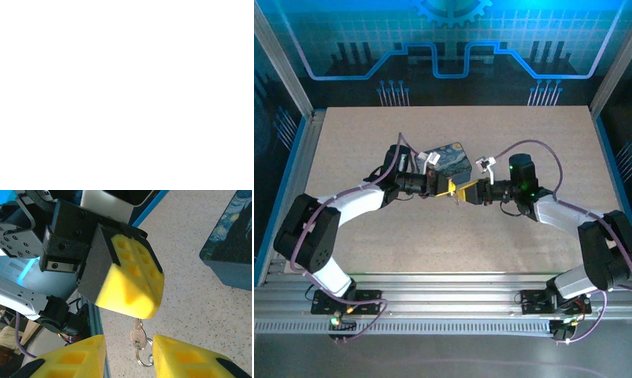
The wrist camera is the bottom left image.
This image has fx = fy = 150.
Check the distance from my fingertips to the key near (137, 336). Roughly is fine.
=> Around 2 cm.
